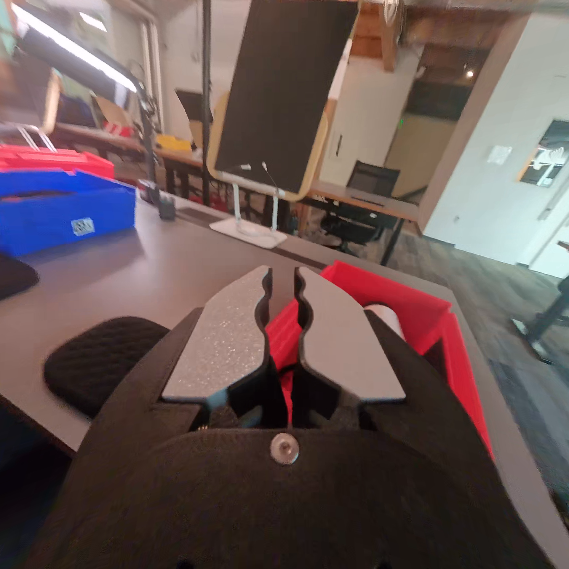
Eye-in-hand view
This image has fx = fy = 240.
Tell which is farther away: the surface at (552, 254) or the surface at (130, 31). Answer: The more distant is the surface at (130, 31).
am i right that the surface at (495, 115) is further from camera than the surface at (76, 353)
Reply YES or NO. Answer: YES
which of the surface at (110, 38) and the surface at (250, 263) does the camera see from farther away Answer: The surface at (110, 38) lies farther out.
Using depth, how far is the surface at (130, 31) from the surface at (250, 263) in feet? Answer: Roughly 22 ft.
